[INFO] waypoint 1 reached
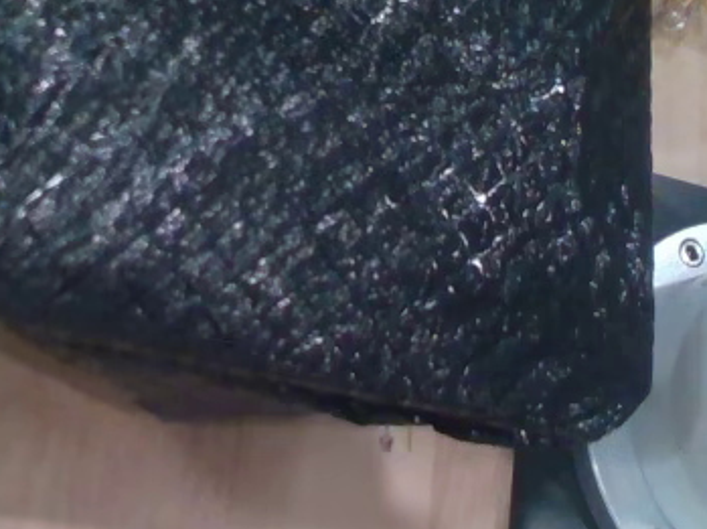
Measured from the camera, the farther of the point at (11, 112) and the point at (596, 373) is the point at (596, 373).
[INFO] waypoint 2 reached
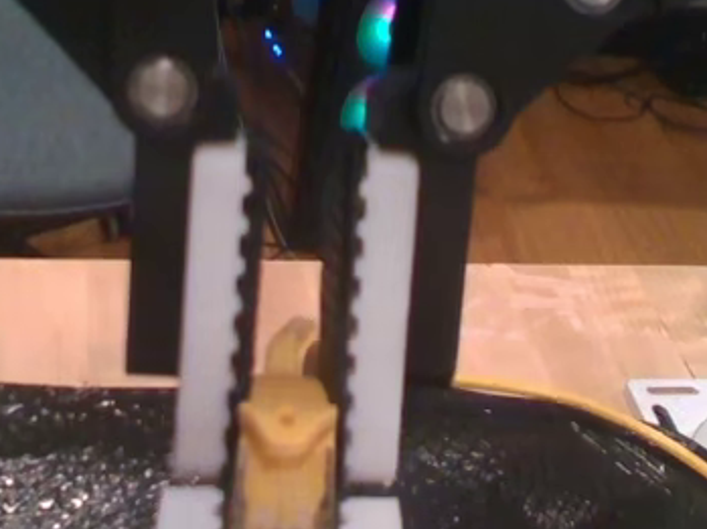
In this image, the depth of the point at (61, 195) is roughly 126.1 cm.
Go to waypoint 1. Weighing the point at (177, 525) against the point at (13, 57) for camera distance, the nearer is the point at (13, 57).
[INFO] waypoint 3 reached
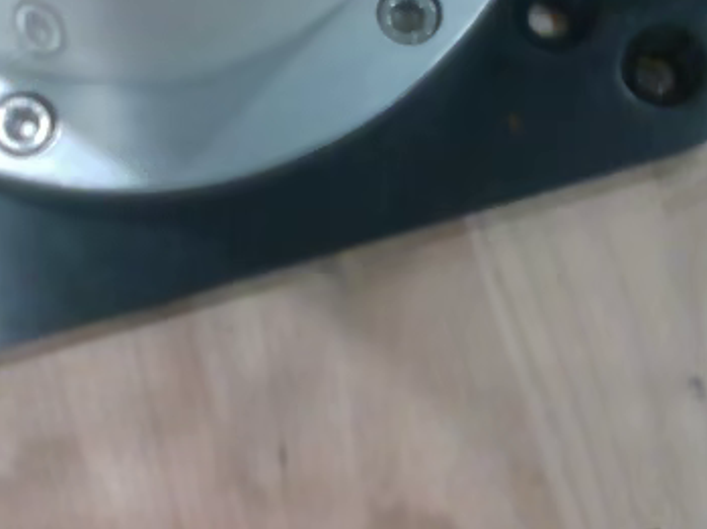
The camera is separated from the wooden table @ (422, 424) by 17.6 cm.
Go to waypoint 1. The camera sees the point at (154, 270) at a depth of 22.8 cm.
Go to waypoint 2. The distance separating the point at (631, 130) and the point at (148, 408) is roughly 209.1 cm.
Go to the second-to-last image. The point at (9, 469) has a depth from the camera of 52.5 cm.
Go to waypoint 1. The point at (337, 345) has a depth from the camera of 24.0 cm.
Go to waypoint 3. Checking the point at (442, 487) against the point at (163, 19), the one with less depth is the point at (163, 19).
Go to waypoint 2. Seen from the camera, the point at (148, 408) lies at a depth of 56.3 cm.
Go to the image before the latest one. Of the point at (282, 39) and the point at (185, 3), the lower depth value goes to the point at (185, 3).
